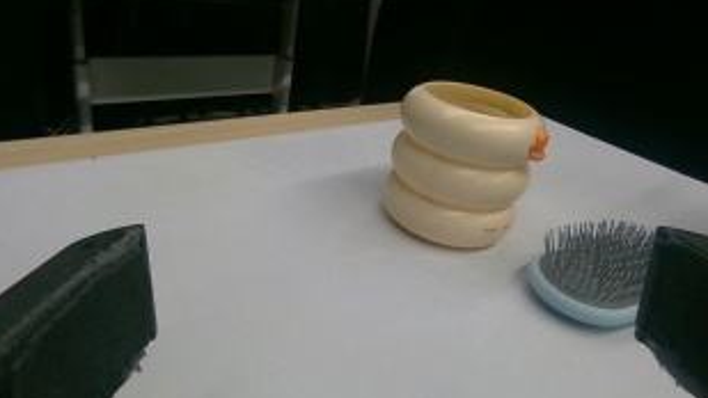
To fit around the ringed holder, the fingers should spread ten centimetres.
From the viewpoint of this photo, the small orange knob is thirty-three centimetres away.
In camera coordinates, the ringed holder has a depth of thirty-three centimetres.
